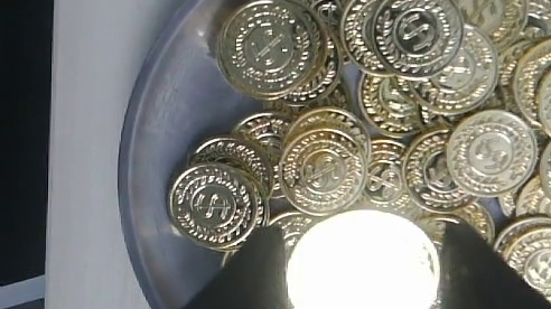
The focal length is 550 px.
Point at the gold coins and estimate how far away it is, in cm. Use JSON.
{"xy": [489, 149], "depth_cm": 21.0}
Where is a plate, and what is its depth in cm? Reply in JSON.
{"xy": [165, 97], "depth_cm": 20.6}
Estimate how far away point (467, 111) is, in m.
0.210
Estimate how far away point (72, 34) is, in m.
0.209
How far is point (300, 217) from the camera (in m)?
0.214
